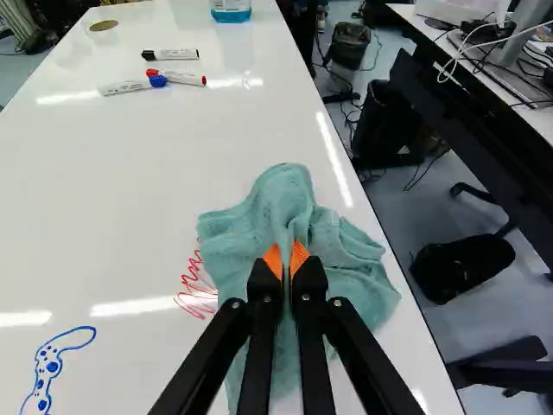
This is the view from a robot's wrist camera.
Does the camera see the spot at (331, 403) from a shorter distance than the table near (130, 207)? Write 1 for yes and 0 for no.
1
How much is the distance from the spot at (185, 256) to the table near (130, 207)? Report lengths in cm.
10.1 centimeters.
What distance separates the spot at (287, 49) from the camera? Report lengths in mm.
483 millimeters.
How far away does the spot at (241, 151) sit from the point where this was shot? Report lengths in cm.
30.7 centimeters.
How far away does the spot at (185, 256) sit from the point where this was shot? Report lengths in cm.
22.5 centimeters.
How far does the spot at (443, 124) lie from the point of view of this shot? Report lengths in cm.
58.7 centimeters.
